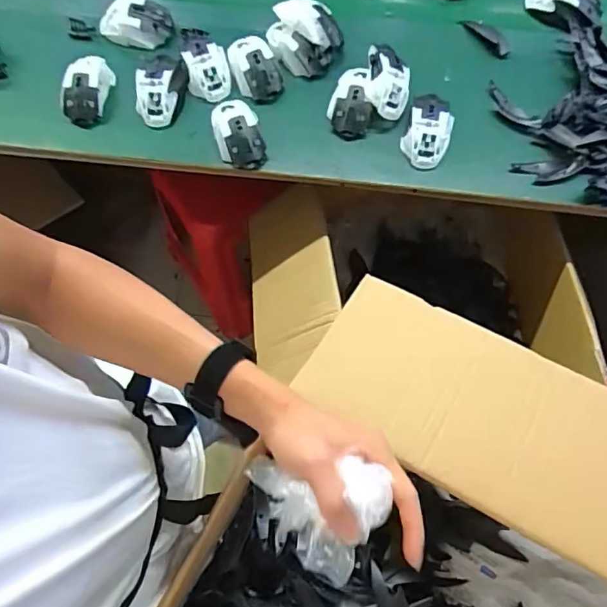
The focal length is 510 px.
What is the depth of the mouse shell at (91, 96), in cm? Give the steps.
Edges: (88, 55), (88, 128)
Real size ≈ 10.9 cm
Size in pixels = 128 − 55 = 73 px
Depth = focal length × real size ÷ size in pixels = 510 × 10.9 ÷ 73 = 76.2 cm
